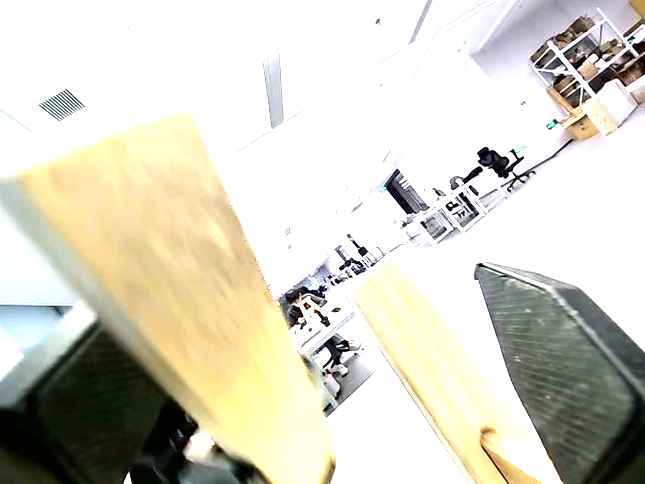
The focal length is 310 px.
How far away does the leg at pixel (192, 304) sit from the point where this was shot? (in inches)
approximately 2.4 inches
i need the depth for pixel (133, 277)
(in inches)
approximately 2.0 inches
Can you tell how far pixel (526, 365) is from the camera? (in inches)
approximately 2.9 inches
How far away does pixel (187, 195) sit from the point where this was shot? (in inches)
approximately 2.4 inches
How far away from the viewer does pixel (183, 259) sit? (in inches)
approximately 2.3 inches
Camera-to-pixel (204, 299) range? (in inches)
approximately 2.5 inches
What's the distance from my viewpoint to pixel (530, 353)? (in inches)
approximately 2.8 inches
